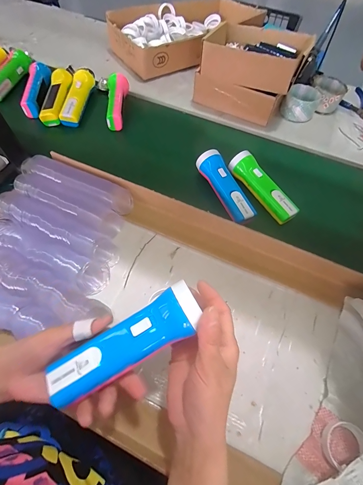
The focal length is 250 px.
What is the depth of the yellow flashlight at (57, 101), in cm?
62.7
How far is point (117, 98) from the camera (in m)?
0.61
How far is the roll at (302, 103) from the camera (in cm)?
63.2
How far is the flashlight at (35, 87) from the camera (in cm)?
63.4
